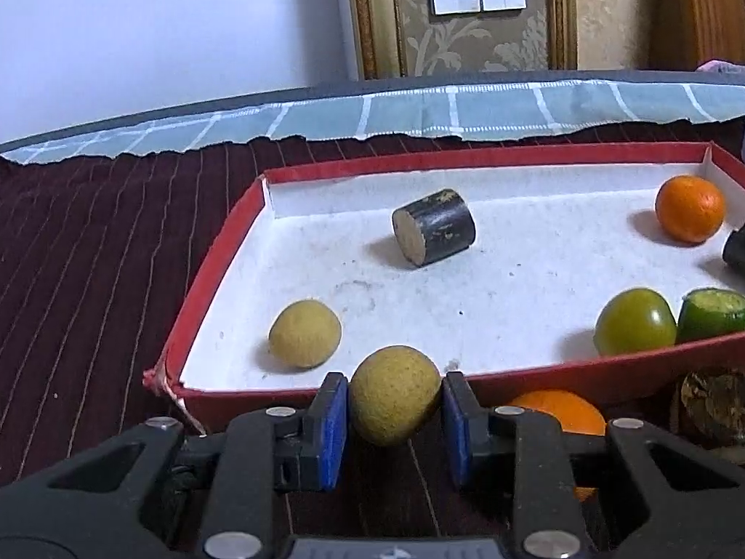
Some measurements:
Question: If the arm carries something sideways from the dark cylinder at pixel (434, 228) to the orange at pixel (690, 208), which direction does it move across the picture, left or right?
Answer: right

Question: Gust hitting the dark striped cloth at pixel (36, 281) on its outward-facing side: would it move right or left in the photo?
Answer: right

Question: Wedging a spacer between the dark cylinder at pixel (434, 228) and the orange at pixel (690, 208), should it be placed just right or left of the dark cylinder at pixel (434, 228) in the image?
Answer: right

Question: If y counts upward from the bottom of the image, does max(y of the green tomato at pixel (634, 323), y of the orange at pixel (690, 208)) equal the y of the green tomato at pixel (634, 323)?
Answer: no

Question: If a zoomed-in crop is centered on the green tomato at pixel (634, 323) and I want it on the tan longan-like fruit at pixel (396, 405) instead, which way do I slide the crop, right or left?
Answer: left

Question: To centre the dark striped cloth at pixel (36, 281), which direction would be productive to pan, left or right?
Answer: left

